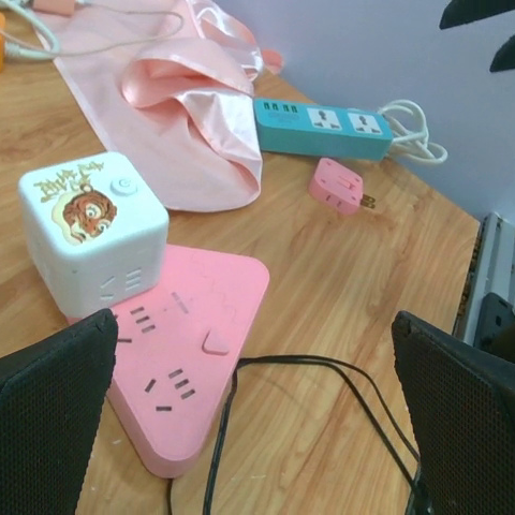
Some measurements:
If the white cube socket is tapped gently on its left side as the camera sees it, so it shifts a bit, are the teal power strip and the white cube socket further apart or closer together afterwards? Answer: Closer together.
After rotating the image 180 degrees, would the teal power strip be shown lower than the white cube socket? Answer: Yes.
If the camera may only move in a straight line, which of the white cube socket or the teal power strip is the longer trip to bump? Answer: The teal power strip.
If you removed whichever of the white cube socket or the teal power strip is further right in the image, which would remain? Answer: The white cube socket.
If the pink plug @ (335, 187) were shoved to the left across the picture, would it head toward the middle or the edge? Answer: The middle.
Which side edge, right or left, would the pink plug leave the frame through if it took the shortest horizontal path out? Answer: Right.
